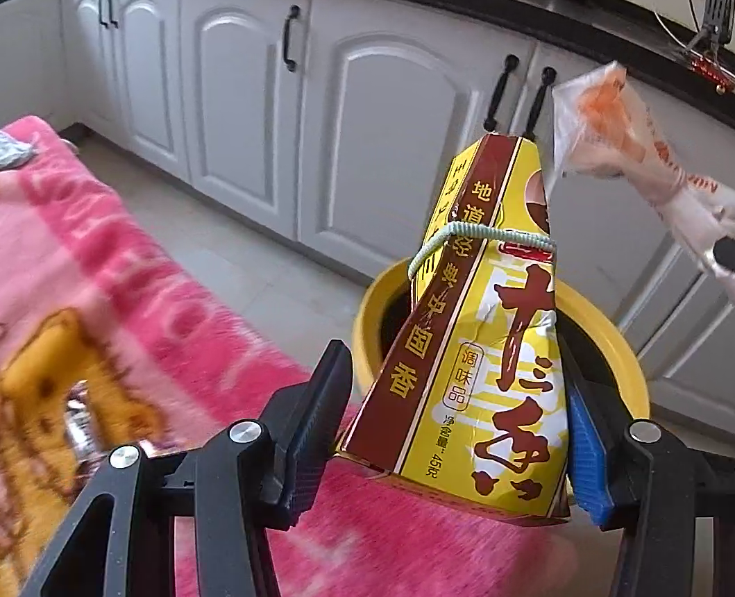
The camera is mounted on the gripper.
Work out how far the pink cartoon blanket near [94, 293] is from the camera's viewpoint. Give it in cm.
28.1 cm
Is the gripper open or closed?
Partly open, closed around a box
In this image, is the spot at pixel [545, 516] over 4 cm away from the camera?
yes
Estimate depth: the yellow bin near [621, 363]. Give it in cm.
36.6 cm
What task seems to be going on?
Picking up or moving a seasoning box
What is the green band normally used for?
Holding things closed or together
